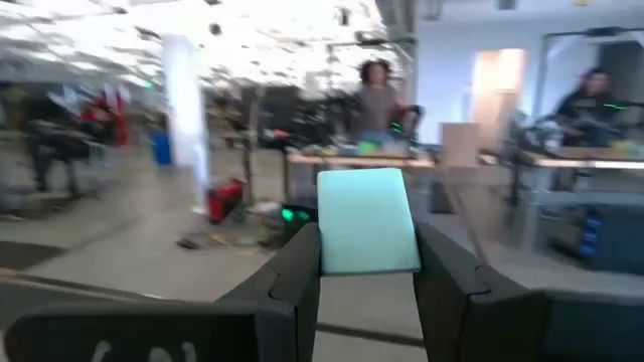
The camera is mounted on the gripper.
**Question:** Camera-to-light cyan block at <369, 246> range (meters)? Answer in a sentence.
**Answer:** Along the camera's viewing axis, the light cyan block at <369, 246> is 0.094 m out.

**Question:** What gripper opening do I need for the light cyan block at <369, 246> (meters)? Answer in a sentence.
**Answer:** To fit around the light cyan block at <369, 246>, the fingers should spread 0.028 m.

